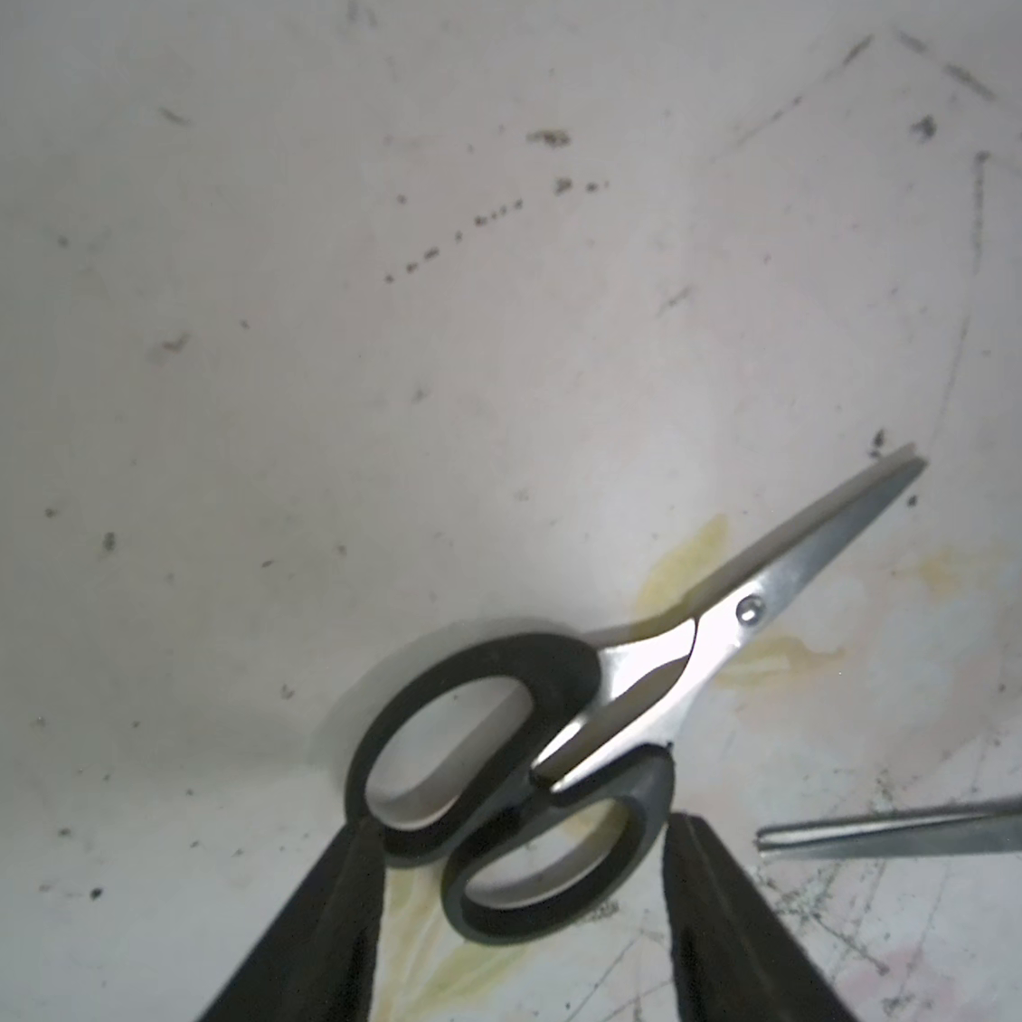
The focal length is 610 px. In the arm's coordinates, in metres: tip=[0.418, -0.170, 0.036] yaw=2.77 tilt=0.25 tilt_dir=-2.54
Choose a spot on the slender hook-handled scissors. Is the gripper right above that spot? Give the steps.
Slender hook-handled scissors: at (591, 744)
Spot straight below the gripper: (511, 784)
Gap right in the picture ≈ 0.016 m
Gap up in the picture ≈ 0.004 m
Picture right, in the arm's axes = (cos(yaw), sin(yaw)) = (cos(2.77), sin(2.77)) = (-0.932, 0.363)
Picture up, in the arm's axes = (-sin(yaw), cos(yaw)) = (-0.363, -0.932)
Move = gap right × picture right + gap up × picture up = 0.016 × (-0.932, 0.363) + 0.004 × (-0.363, -0.932) = (-0.016, 0.002) m
New position = tip + move = (0.418, -0.170) + (-0.016, 0.002) = (0.402, -0.168) m
Distance to move = √((-0.016)² + 0.002²) = 0.016 m
Lined up (within 0.02 m)? 0.016 < 0.02, so yes
